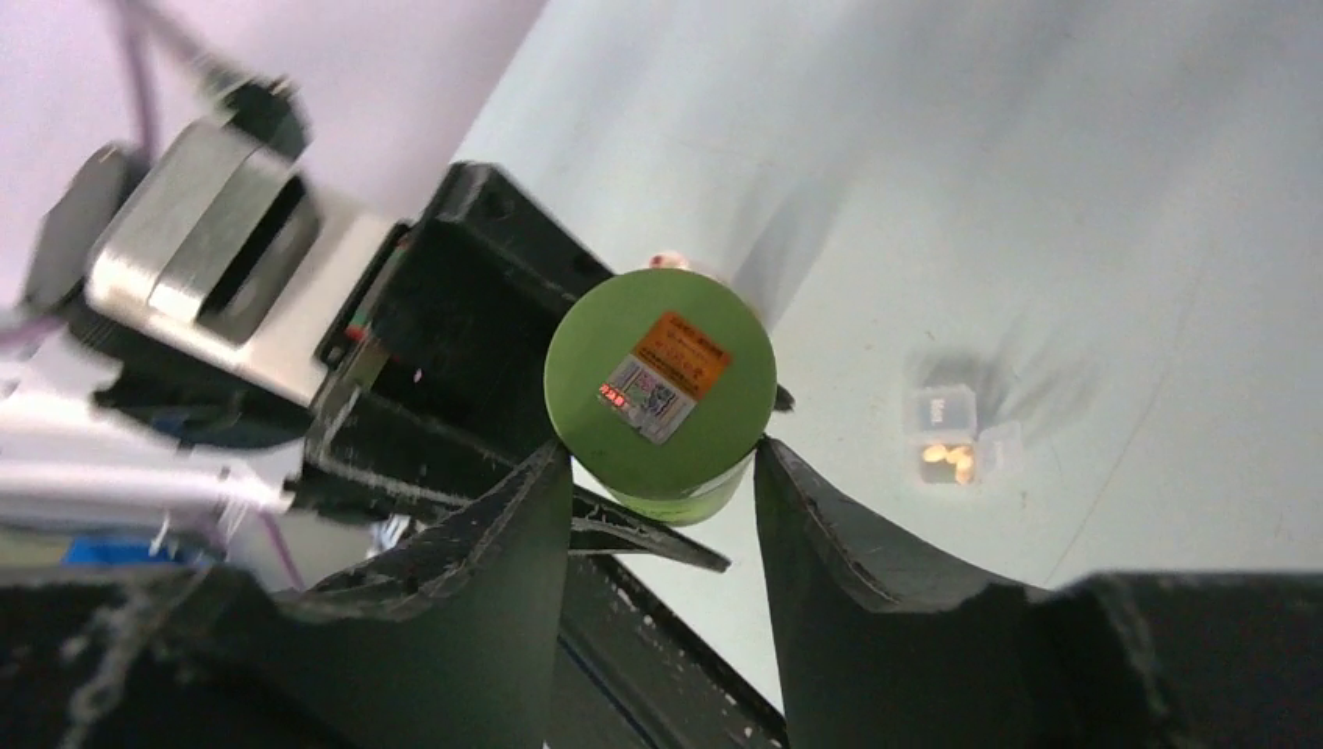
1. What's the real length of the orange label, longest dimension?
1.7 cm or so.
2. Can I get the width of the orange label?
The orange label: about 1.2 cm.
